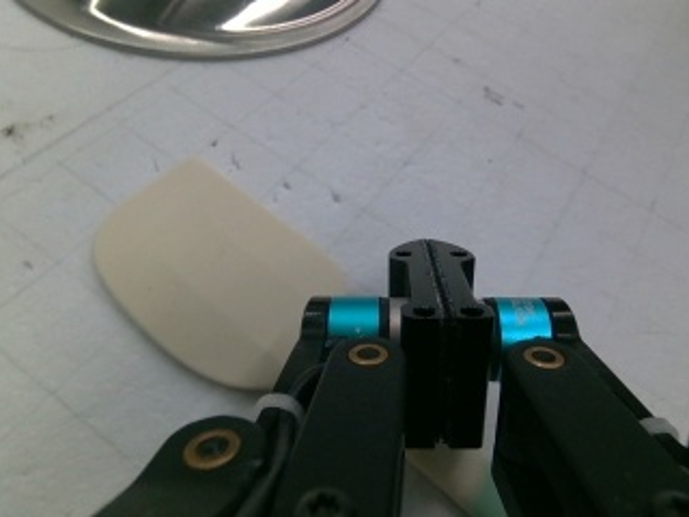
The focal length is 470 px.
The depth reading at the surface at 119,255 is 11.4 centimeters.
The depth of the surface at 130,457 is 9.3 centimeters.
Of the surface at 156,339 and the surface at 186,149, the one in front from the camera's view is the surface at 156,339.
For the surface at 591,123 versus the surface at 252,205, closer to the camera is the surface at 252,205.
